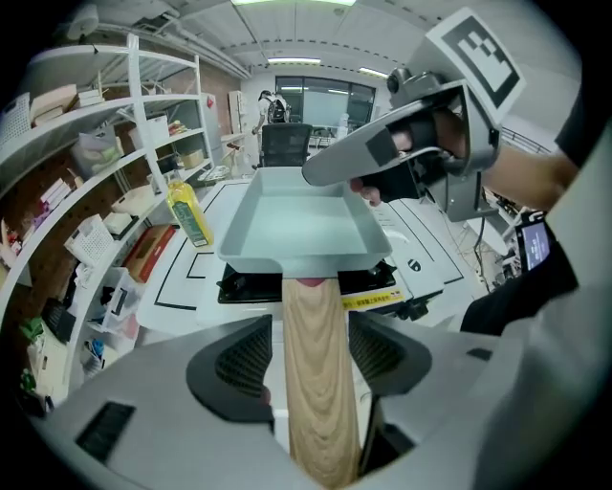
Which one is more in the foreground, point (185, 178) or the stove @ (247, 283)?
It looks like the stove @ (247, 283) is nearer.
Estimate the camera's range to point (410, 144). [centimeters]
7.7 cm from the camera.
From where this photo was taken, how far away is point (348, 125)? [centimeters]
Point (348, 125) sits about 426.9 cm away.
